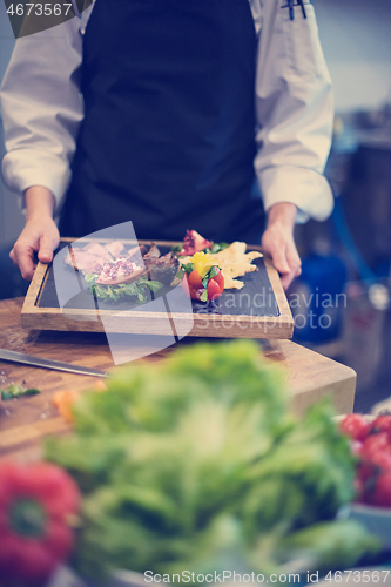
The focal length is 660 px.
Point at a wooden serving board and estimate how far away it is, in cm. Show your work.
Pixel: (134, 318)
Edges: (24, 304), (289, 309)
Apparent size = sqrt((289 - 24)**2 + (309 - 304)**2) = 265 px
Actual size ~ 35.0 cm
Depth = focal length * actual size / apparent size = 660 * 35.0 / 265 = 87.2 cm
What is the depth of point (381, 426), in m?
0.651
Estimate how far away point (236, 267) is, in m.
1.004
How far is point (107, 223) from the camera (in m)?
1.165
